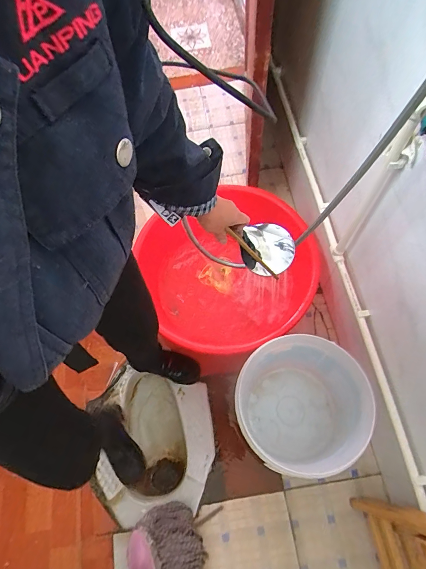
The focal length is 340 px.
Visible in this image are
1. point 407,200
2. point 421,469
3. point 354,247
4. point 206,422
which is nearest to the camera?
point 407,200

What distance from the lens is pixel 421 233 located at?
649 millimetres

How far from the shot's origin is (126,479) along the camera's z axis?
0.925 m

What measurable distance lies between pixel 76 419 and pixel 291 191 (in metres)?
1.176

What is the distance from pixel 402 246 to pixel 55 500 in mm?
1135

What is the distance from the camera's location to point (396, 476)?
3.020 feet

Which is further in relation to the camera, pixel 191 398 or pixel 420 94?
pixel 191 398

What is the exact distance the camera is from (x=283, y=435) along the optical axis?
1009mm

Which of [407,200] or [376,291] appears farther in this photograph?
[376,291]

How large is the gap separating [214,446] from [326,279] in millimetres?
637

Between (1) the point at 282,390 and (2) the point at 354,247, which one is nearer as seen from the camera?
(2) the point at 354,247

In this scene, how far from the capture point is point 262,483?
972 millimetres

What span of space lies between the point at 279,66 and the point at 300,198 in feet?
1.595

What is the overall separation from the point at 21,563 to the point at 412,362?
1131 mm

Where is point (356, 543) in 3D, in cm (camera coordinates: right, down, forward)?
(37.6, 67.9, 88.8)

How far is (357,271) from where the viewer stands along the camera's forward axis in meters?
0.915

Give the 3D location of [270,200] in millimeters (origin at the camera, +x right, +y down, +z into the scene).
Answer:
(202, -294, 1188)

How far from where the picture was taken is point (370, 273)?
2.851ft

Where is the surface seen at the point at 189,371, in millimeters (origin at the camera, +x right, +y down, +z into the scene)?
(-79, 288, 1120)

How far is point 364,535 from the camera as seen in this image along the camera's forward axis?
2.928 ft

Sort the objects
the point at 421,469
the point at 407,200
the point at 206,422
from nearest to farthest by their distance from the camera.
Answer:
the point at 407,200 < the point at 421,469 < the point at 206,422

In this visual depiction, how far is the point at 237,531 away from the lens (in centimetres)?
92.2

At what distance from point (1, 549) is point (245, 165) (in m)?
1.551
